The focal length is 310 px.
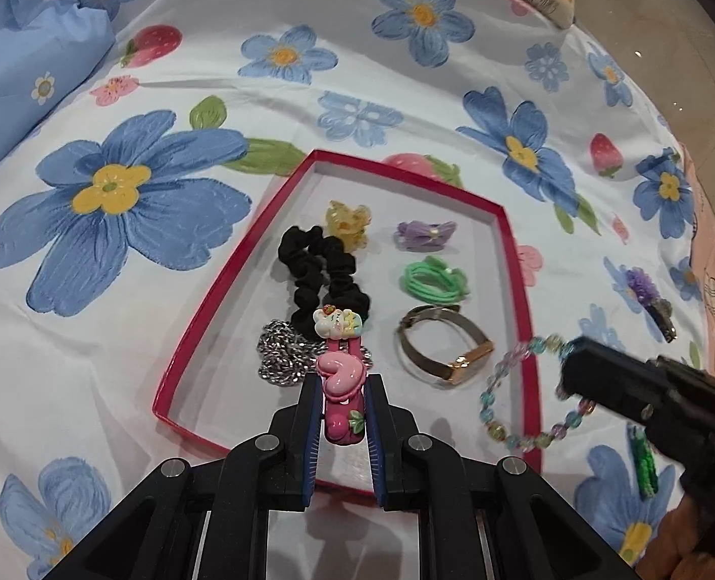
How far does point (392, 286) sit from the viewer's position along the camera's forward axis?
23.7 centimetres

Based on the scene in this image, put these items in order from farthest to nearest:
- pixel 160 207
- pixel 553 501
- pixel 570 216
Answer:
pixel 570 216, pixel 160 207, pixel 553 501

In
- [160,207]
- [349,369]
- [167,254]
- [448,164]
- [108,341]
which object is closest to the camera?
[349,369]

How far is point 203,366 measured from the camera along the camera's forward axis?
0.160 meters

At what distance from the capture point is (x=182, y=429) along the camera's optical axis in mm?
122

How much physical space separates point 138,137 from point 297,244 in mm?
248

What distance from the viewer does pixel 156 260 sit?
0.611ft

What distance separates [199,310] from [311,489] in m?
0.127

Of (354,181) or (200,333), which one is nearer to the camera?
(200,333)

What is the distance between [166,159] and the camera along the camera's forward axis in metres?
0.248

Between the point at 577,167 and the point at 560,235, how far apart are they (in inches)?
12.43

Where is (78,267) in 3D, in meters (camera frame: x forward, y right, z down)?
(0.162, -0.207, -0.021)

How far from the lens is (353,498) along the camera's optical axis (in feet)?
0.413

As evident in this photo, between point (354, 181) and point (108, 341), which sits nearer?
point (108, 341)

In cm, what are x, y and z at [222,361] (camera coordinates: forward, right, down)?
(16.7, -7.9, 4.2)

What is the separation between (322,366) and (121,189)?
0.840 feet

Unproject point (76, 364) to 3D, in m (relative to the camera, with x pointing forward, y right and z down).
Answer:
(0.124, -0.166, 0.042)

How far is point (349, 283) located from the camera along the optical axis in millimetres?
210

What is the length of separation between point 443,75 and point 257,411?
1.760 feet

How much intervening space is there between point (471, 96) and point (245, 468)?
1.913ft

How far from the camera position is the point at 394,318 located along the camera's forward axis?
0.716ft

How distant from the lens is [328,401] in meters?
0.114
